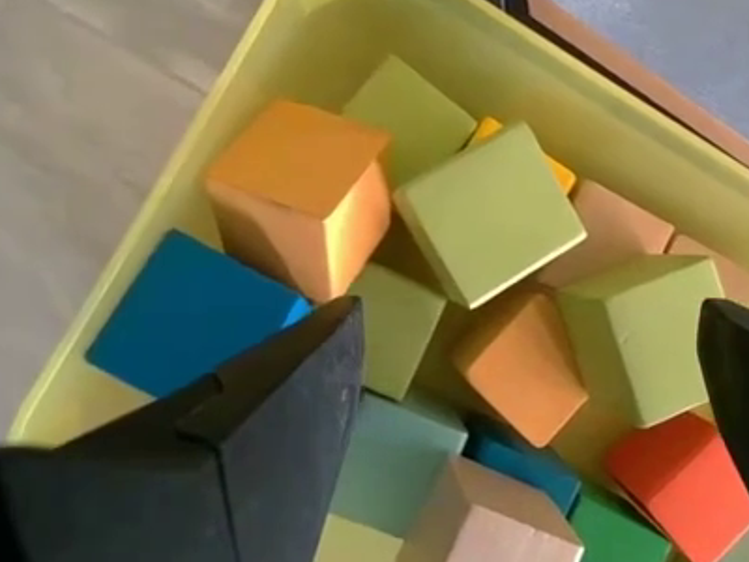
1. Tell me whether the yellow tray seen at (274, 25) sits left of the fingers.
Yes
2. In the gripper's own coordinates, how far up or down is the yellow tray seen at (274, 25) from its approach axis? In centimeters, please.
up by 5.2
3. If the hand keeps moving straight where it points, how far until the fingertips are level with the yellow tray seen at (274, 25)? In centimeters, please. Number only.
3.0
